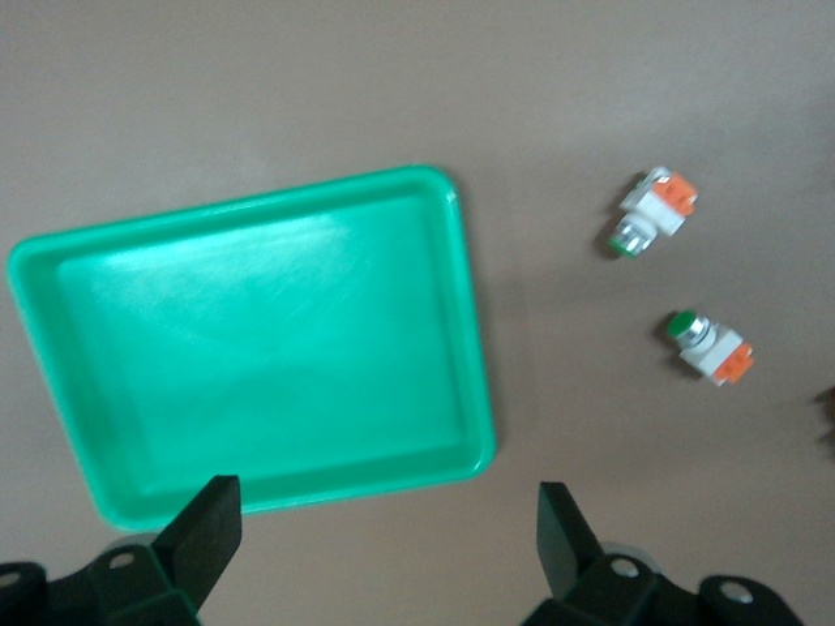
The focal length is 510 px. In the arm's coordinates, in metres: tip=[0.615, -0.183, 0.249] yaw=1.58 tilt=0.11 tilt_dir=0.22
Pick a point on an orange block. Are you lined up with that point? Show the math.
Orange block: pixel (676, 192)
Going straight down, the gripper lands at: (401, 335)
Gap right in the image ≈ 0.199 m
Gap up in the image ≈ 0.108 m
Image right, in the arm's axes = (cos(yaw), sin(yaw)) = (cos(1.58), sin(1.58)) = (-0.009, 1.000)
Image up, in the arm's axes = (-sin(yaw), cos(yaw)) = (-1.000, -0.009)
Move = gap right * image right + gap up * image up = 0.199 * (-0.009, 1.000) + 0.108 * (-1.000, -0.009) = (-0.110, 0.198) m
New position = tip + move = (0.615, -0.183) + (-0.110, 0.198) = (0.505, 0.015) m
Length of the move = sqrt((-0.110)^2 + 0.198^2) = 0.227 m
Lined up (within 0.02 m)? 0.227 >= 0.02, so no
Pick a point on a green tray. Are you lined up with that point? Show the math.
Green tray: pixel (279, 339)
Going straight down, the gripper lands at: (401, 335)
Gap right in the image ≈ -0.099 m
Gap up in the image ≈ -0.001 m
Image right, in the arm's axes = (cos(yaw), sin(yaw)) = (cos(1.58), sin(1.58)) = (-0.009, 1.000)
Image up, in the arm's axes = (-sin(yaw), cos(yaw)) = (-1.000, -0.009)
Move = gap right * image right + gap up * image up = -0.099 * (-0.009, 1.000) + (-0.001) * (-1.000, -0.009) = (0.002, -0.099) m
New position = tip + move = (0.615, -0.183) + (0.002, -0.099) = (0.617, -0.282) m
Length of the move = sqrt(0.002^2 + (-0.099)^2) = 0.099 m
Lined up (within 0.02 m)? 0.099 >= 0.02, so no
